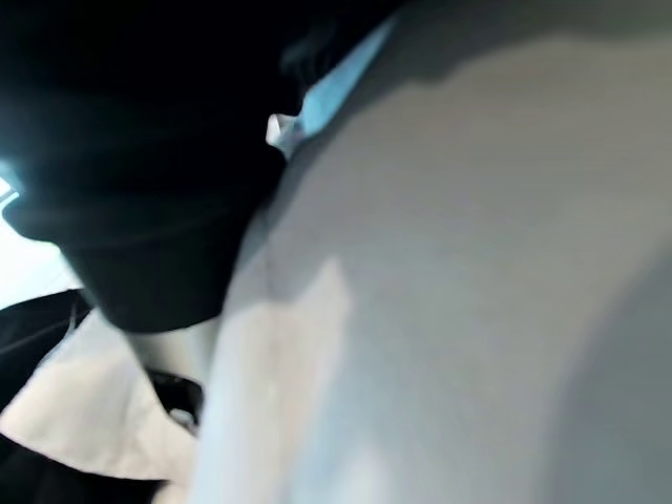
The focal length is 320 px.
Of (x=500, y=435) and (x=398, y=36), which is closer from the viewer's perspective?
(x=500, y=435)

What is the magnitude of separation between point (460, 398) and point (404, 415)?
0.013 m

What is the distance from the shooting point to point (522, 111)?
0.084m

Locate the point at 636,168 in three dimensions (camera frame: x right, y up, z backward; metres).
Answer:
(0.065, 0.020, -0.066)

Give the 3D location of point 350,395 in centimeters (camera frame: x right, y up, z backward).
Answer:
(0.6, -3.3, -8.0)

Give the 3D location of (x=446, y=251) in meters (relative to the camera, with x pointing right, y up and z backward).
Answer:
(0.031, 0.003, -0.082)

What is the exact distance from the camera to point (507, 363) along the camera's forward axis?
66 millimetres

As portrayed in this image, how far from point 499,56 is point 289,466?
128 mm

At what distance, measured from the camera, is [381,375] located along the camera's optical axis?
7.8cm

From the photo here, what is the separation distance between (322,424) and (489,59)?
0.113m

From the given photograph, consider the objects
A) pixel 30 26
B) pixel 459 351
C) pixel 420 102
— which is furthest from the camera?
pixel 420 102

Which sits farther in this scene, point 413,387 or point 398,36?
point 398,36

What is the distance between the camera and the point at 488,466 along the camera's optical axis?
0.061 meters

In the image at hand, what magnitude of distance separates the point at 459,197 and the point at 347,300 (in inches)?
1.63

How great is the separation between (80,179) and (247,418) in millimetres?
71

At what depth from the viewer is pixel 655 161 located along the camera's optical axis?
0.211ft

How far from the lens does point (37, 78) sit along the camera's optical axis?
4.7cm

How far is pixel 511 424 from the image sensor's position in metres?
0.062

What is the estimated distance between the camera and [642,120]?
0.223ft

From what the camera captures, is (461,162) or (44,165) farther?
(461,162)

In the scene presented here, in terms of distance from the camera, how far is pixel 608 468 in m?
0.052

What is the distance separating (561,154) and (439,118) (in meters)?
0.035

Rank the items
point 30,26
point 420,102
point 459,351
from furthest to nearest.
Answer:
point 420,102 → point 459,351 → point 30,26
